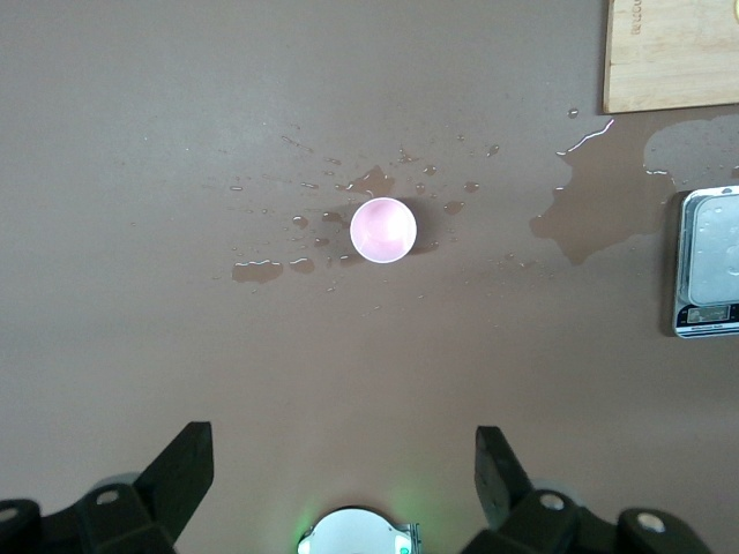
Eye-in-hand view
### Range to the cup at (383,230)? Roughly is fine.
About 56 centimetres.

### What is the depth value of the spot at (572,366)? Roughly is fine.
About 65 centimetres.

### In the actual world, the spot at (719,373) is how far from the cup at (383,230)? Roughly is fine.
About 54 centimetres.

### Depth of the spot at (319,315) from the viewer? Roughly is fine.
About 64 centimetres.

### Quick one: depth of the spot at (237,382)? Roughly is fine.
About 67 centimetres.

